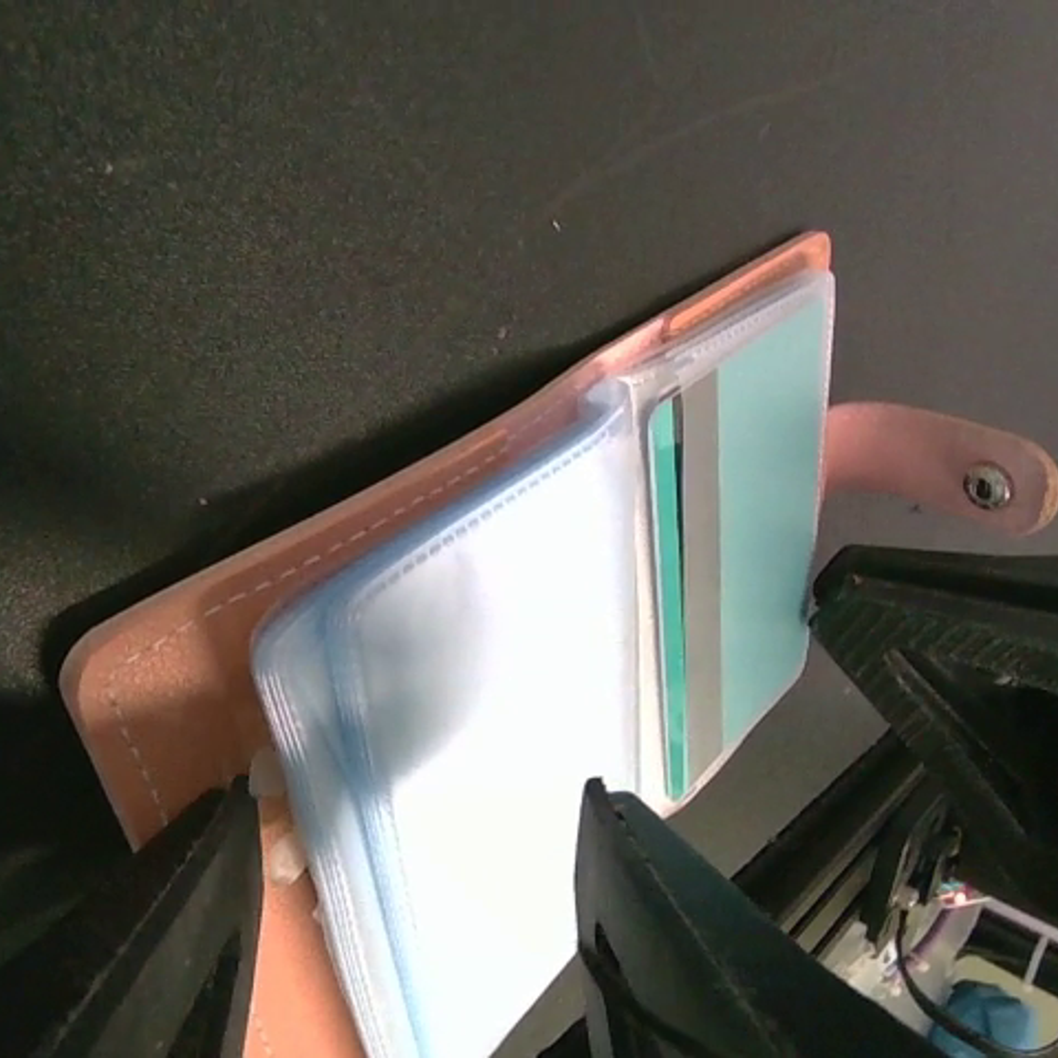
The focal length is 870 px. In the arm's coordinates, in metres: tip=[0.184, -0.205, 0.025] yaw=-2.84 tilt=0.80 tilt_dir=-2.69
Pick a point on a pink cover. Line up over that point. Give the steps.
Pink cover: pixel (170, 682)
Where the gripper would land: (388, 815)
Gap right in the image ≈ -0.021 m
Gap up in the image ≈ 0.022 m
Image right, in the arm's axes = (cos(yaw), sin(yaw)) = (cos(-2.84), sin(-2.84)) = (-0.955, -0.297)
Image up, in the arm's axes = (-sin(yaw), cos(yaw)) = (0.297, -0.955)
Move = gap right × image right + gap up × image up = -0.021 × (-0.955, -0.297) + 0.022 × (0.297, -0.955) = (0.027, -0.015) m
Goal = tip + move = (0.184, -0.205) + (0.027, -0.015) = (0.211, -0.220) m
Distance to move = √(0.027² + (-0.015)²) = 0.031 m
Lined up before moving (within 0.02 m)? 0.031 ≥ 0.02, so no
